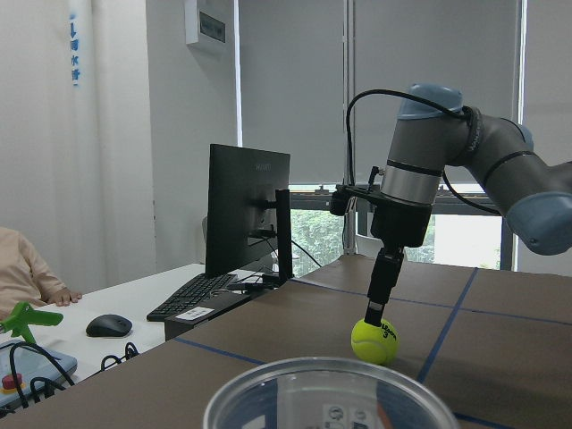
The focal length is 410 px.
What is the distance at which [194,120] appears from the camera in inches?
98.25

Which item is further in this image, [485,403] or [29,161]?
[29,161]

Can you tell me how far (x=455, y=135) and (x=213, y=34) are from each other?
92.29 inches

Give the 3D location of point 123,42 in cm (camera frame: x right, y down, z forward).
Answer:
(-86.1, -92.3, 219.9)

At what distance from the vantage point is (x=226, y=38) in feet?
8.77

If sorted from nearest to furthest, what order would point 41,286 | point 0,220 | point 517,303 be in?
1. point 517,303
2. point 41,286
3. point 0,220

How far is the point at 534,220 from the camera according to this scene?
459 mm

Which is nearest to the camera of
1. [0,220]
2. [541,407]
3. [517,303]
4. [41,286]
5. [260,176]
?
[541,407]

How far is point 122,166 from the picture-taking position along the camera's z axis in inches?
90.12

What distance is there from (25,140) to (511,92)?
103.84 inches

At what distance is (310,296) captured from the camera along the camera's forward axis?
932mm

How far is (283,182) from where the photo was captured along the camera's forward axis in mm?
1349

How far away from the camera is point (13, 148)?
2219mm

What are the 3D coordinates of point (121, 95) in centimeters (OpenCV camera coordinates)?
(-88.6, -65.5, 224.2)

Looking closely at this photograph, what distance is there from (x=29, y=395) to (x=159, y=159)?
5.707 feet

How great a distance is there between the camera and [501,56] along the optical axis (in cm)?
220.0

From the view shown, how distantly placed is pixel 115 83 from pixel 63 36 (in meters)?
0.46

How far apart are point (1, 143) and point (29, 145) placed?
0.469ft

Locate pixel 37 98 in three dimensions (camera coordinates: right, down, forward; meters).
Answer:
(-1.387, -0.658, 2.313)

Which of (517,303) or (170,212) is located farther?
(170,212)

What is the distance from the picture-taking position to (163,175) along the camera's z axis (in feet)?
7.50

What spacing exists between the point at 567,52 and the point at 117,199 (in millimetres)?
2453

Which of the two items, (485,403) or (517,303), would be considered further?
(517,303)
